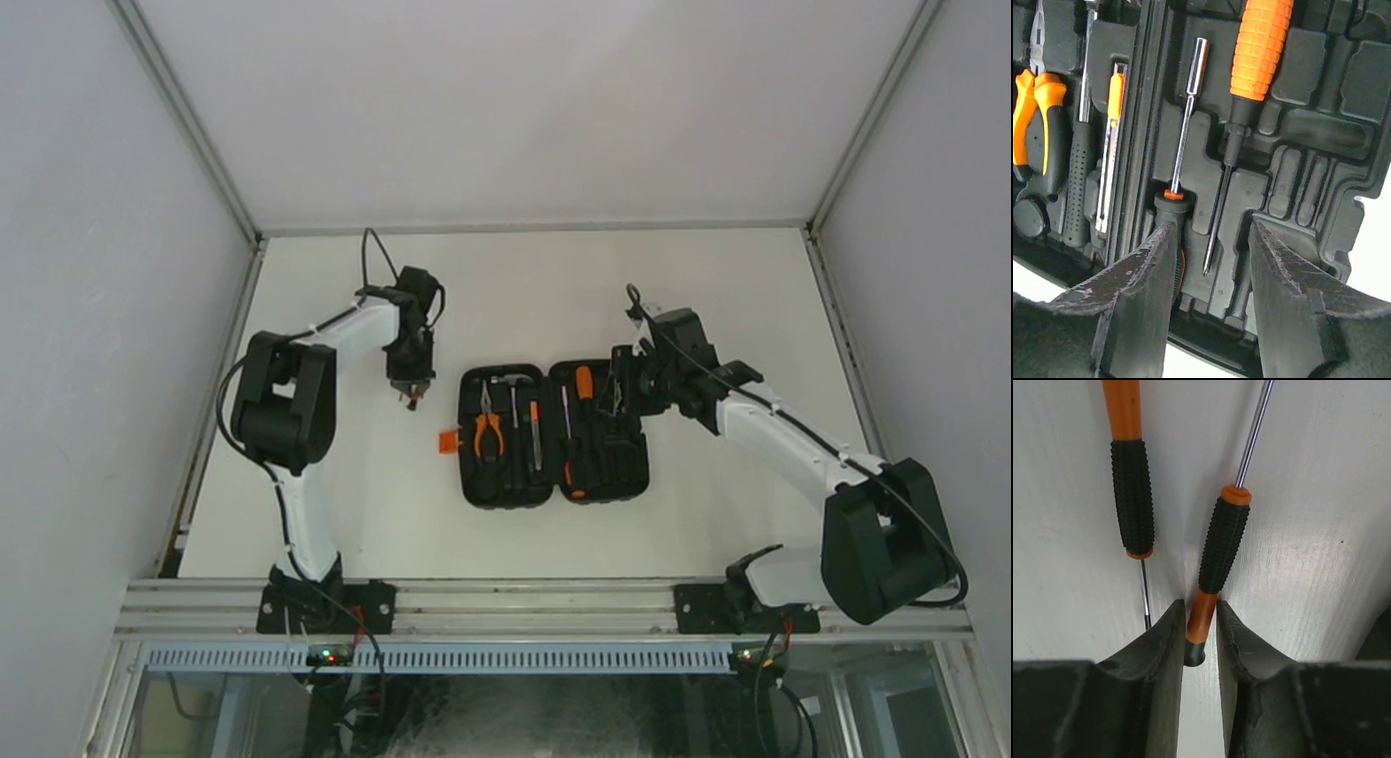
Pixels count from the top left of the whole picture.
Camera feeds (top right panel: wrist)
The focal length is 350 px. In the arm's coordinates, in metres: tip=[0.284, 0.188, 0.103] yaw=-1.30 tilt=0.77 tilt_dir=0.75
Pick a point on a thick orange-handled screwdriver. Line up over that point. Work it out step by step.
Thick orange-handled screwdriver: at (1261, 38)
Spot straight below the gripper: (1258, 193)
Gap right in the image ~ 0.001 m
Gap up in the image ~ 0.088 m
Image right, in the arm's axes = (cos(yaw), sin(yaw)) = (cos(-1.30), sin(-1.30)) = (0.267, -0.964)
Image up, in the arm's axes = (-sin(yaw), cos(yaw)) = (0.964, 0.267)
Move = gap right * image right + gap up * image up = 0.001 * (0.267, -0.964) + 0.088 * (0.964, 0.267) = (0.085, 0.023) m
New position = tip + move = (0.284, 0.188) + (0.085, 0.023) = (0.369, 0.211) m
Length of the move = sqrt(0.085**2 + 0.023**2) = 0.088 m
Lined up already (within 0.02 m)? 0.088 >= 0.02, so no
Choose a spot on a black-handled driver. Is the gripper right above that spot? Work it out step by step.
Black-handled driver: at (1184, 135)
Spot straight below the gripper: (1258, 193)
Gap right in the image ~ -0.051 m
Gap up in the image ~ 0.033 m
Image right, in the arm's axes = (cos(yaw), sin(yaw)) = (cos(-1.30), sin(-1.30)) = (0.267, -0.964)
Image up, in the arm's axes = (-sin(yaw), cos(yaw)) = (0.964, 0.267)
Move = gap right * image right + gap up * image up = -0.051 * (0.267, -0.964) + 0.033 * (0.964, 0.267) = (0.018, 0.058) m
New position = tip + move = (0.284, 0.188) + (0.018, 0.058) = (0.302, 0.246) m
Length of the move = sqrt(0.018**2 + 0.058**2) = 0.061 m
Lined up (within 0.02 m)? 0.061 >= 0.02, so no
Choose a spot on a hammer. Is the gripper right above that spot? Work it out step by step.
Hammer: at (1082, 155)
Spot straight below the gripper: (1258, 193)
Gap right in the image ~ -0.139 m
Gap up in the image ~ 0.016 m
Image right, in the arm's axes = (cos(yaw), sin(yaw)) = (cos(-1.30), sin(-1.30)) = (0.267, -0.964)
Image up, in the arm's axes = (-sin(yaw), cos(yaw)) = (0.964, 0.267)
Move = gap right * image right + gap up * image up = -0.139 * (0.267, -0.964) + 0.016 * (0.964, 0.267) = (-0.022, 0.138) m
New position = tip + move = (0.284, 0.188) + (-0.022, 0.138) = (0.262, 0.326) m
Length of the move = sqrt((-0.022)**2 + 0.138**2) = 0.140 m
Lined up (within 0.02 m)? 0.140 >= 0.02, so no
